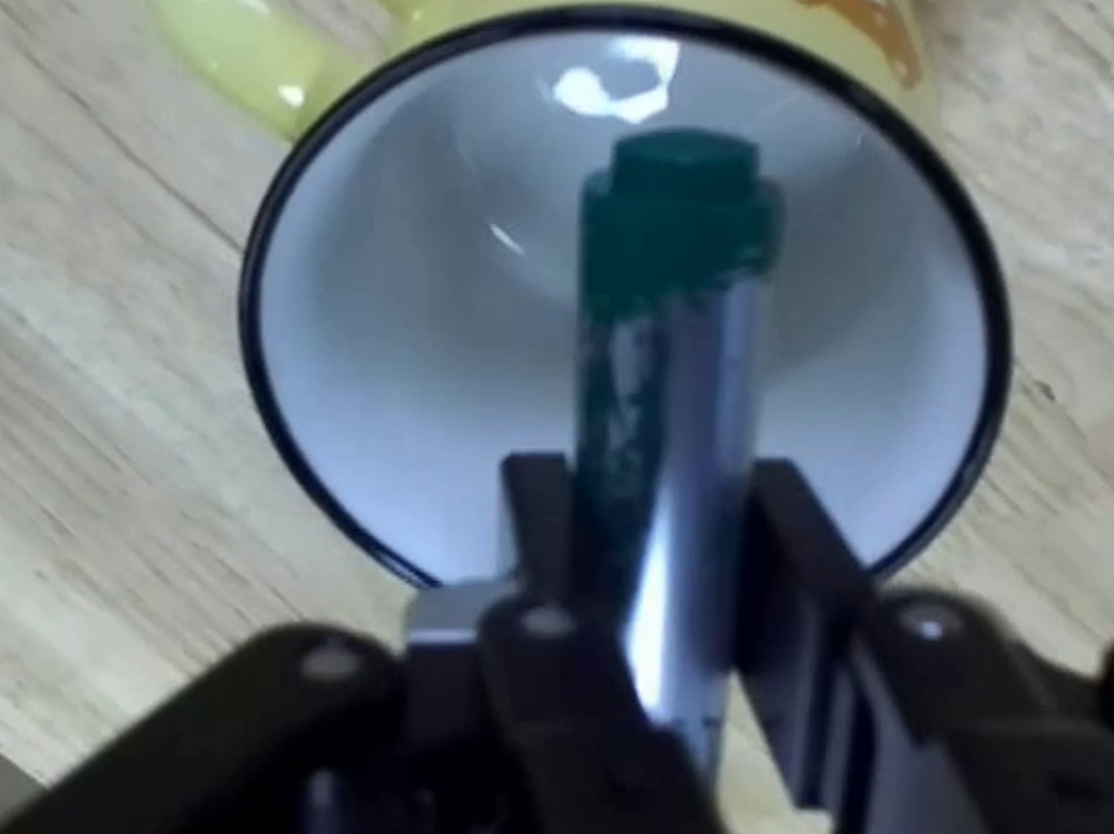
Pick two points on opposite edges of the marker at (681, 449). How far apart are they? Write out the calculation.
True size ~ 1.7 cm
Edges: (576, 437), (751, 458)
Size in the image = sqrt((751 - 576)**2 + (458 - 437)**2) = 176 px
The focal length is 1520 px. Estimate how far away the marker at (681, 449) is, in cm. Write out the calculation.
Distance = focal length * true size / size in the image = 1520 * 1.7 / 176 = 14.7 cm
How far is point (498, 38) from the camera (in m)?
0.168
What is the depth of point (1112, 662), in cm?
12.4
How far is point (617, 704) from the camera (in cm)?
11.4
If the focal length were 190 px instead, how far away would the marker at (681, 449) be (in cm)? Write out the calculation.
Distance = focal length * true size / size in the image = 190 * 1.7 / 176 = 1.8 cm
